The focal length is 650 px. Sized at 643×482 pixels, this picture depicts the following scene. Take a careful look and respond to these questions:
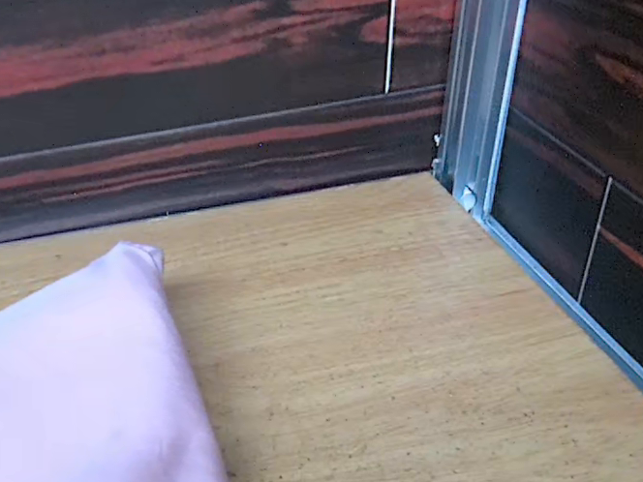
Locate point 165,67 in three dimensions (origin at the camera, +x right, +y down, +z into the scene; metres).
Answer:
(-0.101, -0.099, 0.424)

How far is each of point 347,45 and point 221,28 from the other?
0.282 feet

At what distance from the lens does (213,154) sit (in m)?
0.462

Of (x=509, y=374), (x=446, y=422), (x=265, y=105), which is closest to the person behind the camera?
(x=446, y=422)

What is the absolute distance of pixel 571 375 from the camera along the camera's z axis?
304 millimetres

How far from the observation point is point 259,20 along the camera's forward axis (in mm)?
433

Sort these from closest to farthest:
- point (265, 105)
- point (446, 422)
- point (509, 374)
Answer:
point (446, 422) < point (509, 374) < point (265, 105)

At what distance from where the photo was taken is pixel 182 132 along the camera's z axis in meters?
0.447

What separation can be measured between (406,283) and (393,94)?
168 mm

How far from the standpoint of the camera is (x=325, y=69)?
463mm

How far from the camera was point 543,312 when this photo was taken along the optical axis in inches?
13.52

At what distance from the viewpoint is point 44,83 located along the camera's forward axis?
0.402 metres

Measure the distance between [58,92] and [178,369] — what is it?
24.7 centimetres

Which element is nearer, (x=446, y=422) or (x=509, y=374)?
(x=446, y=422)

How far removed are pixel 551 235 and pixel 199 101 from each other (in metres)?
0.243

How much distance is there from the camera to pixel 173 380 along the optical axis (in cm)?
22.3

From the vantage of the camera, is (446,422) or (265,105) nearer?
(446,422)

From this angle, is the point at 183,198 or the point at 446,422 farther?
the point at 183,198

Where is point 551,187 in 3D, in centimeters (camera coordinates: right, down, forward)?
(14.2, -2.7, 44.3)

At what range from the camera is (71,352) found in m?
0.230

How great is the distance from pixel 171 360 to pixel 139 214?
25.1 cm

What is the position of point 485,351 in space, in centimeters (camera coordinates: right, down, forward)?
(7.7, 5.2, 31.7)

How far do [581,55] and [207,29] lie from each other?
0.218 meters
